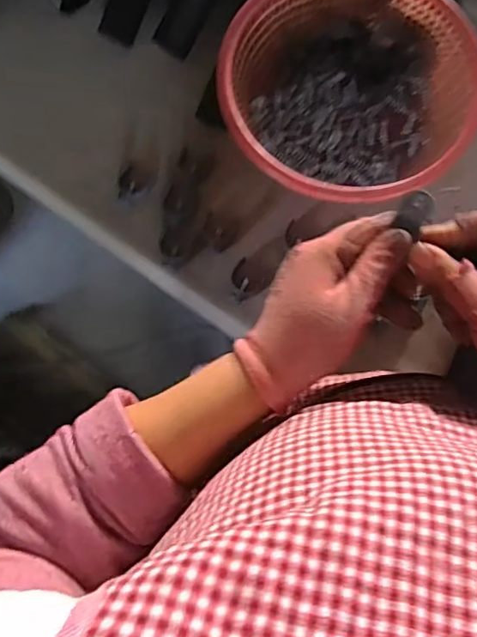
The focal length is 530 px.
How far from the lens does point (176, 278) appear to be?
645mm

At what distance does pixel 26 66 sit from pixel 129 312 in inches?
30.08

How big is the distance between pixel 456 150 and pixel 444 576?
472 mm

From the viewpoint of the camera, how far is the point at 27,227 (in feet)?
4.971

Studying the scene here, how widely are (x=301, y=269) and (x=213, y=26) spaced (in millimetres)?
501

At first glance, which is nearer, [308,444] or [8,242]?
[308,444]

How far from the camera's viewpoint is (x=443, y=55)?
597 mm

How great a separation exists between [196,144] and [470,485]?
55.2 cm

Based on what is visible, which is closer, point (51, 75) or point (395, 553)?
point (395, 553)

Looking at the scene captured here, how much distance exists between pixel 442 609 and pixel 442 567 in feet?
0.043

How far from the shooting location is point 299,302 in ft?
1.010

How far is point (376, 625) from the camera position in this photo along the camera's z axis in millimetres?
179

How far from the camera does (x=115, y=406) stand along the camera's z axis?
333 mm

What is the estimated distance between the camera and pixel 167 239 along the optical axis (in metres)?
0.646

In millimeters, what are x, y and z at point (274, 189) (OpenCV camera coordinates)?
(46, -165, 646)

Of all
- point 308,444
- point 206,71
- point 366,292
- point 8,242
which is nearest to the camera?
point 308,444

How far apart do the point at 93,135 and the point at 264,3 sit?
0.272 m

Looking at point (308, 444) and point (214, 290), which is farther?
point (214, 290)

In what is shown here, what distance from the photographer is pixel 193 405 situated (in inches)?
12.45

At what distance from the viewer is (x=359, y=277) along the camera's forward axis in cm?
31.1

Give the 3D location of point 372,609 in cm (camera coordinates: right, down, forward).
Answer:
(4.5, 9.3, 18.2)

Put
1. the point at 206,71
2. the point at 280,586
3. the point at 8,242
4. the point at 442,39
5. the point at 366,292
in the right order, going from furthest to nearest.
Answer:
1. the point at 8,242
2. the point at 206,71
3. the point at 442,39
4. the point at 366,292
5. the point at 280,586

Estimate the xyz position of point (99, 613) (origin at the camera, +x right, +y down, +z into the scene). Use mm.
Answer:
(-40, 86, 178)
